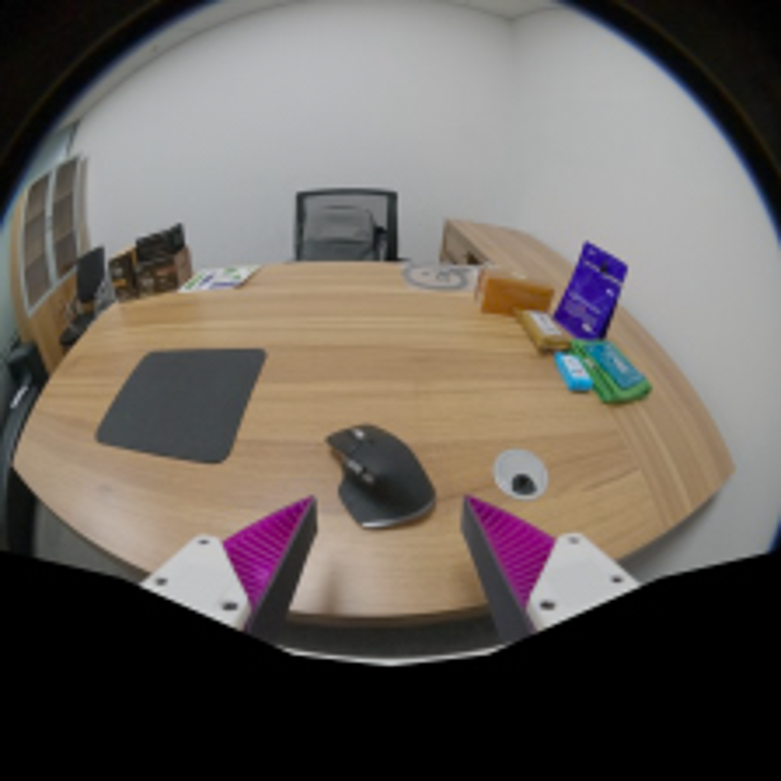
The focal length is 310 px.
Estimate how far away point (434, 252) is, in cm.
179.9
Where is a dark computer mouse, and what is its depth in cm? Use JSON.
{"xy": [385, 482], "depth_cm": 25.3}
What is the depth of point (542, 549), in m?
0.10
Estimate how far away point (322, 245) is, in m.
1.02
